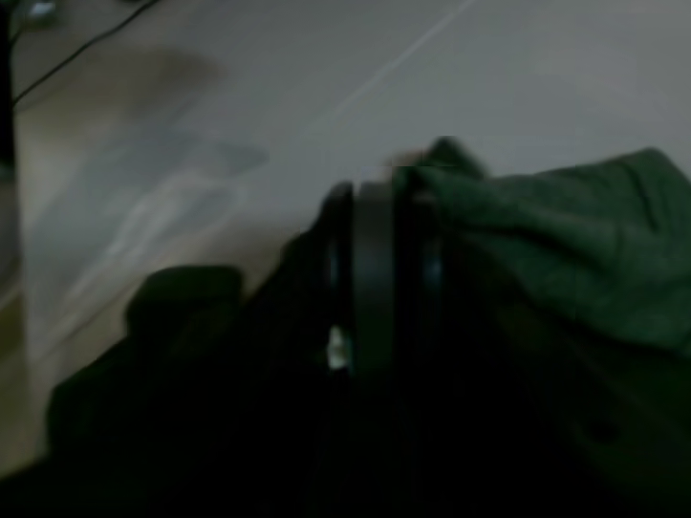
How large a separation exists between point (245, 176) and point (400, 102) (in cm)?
9.5

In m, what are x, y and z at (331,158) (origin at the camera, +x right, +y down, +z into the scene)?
(-0.007, -0.051, 0.264)

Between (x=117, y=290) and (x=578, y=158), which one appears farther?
(x=117, y=290)

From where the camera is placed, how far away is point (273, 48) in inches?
13.39

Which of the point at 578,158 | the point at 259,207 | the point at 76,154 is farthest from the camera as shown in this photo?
the point at 76,154

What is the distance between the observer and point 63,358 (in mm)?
294

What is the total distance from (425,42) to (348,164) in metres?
0.081

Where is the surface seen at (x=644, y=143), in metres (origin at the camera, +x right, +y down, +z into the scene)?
(0.106, -0.041, 0.175)

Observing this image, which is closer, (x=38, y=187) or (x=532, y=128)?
(x=532, y=128)

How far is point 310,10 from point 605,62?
0.210 metres

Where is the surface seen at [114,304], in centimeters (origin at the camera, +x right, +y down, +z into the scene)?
(-12.3, 2.4, 29.4)

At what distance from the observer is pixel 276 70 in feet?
1.071

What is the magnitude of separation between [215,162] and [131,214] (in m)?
0.063

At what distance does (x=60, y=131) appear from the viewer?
0.428 metres

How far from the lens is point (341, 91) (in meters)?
0.286

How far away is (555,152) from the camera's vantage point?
19.6 centimetres

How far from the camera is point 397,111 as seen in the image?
0.257 m

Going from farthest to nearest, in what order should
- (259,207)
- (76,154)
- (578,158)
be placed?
(76,154) > (259,207) > (578,158)

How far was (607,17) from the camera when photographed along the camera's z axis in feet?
0.690

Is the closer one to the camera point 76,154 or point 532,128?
point 532,128

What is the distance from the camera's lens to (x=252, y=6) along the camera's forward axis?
383 mm

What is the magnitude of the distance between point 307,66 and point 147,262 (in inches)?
5.73

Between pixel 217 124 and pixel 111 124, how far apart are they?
114mm
